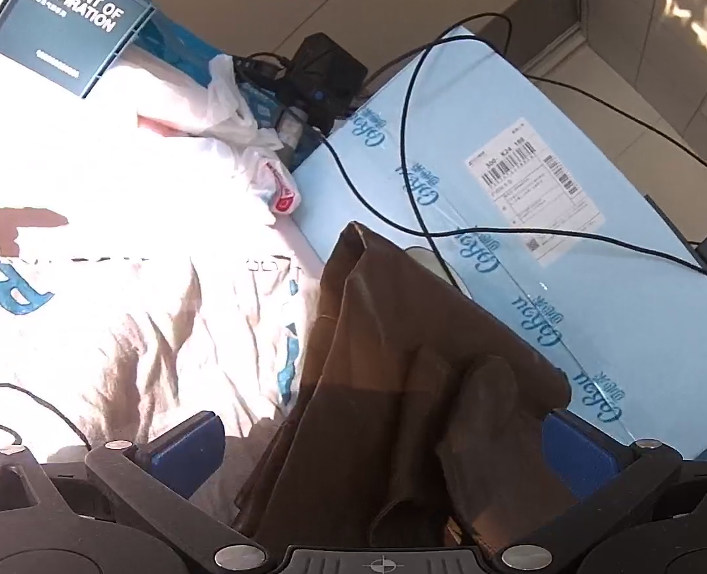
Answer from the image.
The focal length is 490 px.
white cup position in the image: Not found
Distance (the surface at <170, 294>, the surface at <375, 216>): 282 millimeters
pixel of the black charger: <328, 68>
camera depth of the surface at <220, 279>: 261 millimeters
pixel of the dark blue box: <69, 9>
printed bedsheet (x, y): <56, 317>
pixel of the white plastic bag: <233, 101>
